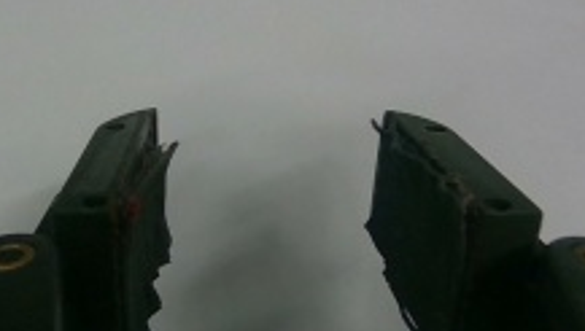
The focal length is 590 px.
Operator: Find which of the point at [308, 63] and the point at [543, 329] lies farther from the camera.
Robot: The point at [308, 63], by depth.
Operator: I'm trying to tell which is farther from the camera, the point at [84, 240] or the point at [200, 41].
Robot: The point at [200, 41] is the farther one.
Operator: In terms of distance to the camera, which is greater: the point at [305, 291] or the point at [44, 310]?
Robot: It would be the point at [305, 291].
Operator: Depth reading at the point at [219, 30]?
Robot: 158 millimetres or so.
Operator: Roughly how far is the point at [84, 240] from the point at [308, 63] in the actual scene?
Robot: approx 96 millimetres
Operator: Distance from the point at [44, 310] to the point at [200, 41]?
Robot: Estimated: 108 millimetres.
